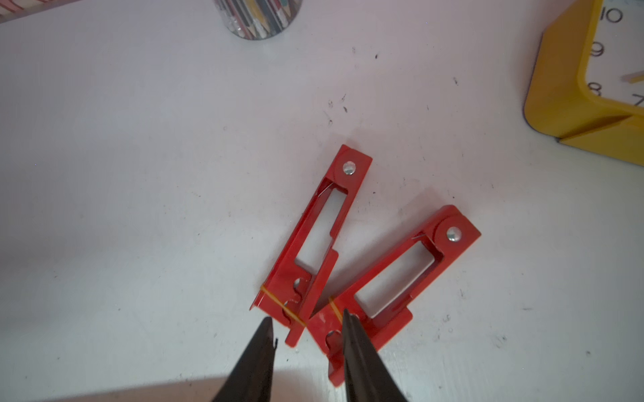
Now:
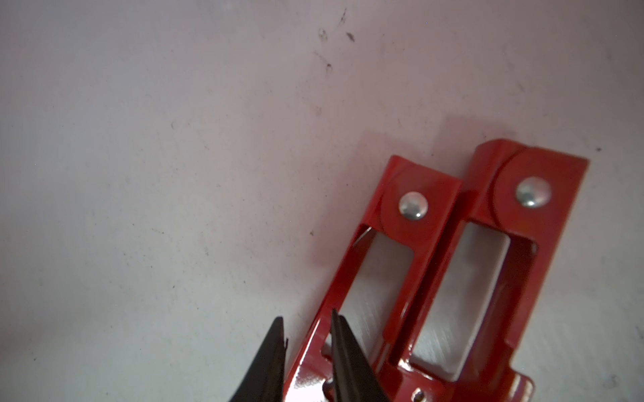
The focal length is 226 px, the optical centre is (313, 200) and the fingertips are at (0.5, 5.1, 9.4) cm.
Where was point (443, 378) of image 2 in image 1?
[366, 313]
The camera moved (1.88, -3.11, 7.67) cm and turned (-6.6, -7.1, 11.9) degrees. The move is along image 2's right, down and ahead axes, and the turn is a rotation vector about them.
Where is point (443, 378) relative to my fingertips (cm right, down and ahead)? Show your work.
In image 1: (366, 313)
Lens distortion: small
Corrected for the turn = (366, 313) rotated by (6.6, 7.1, -11.9) degrees = (413, 270)
Disparity in y = 270 - 378 = -108 px
Pixels from centre = 270 - 200 = 70 px
Depth = (focal length · move down - pixels from centre · move ahead) / disparity = (226 · (-3.11) - 70 · 7.67) / (-108) = (-702.86 - 536.9) / (-108) = -1239.76 / (-108) = 11.5 cm
Right of the camera ≈ 6.6 cm
Down from the camera ≈ 8.5 cm
Offset = (right, down, depth) - fingertips = (6.6, 8.5, 11.5) - (0.5, 5.1, 9.4) = (6.1, 3.4, 2.1) cm
Would the fingertips close on that exact spot? no
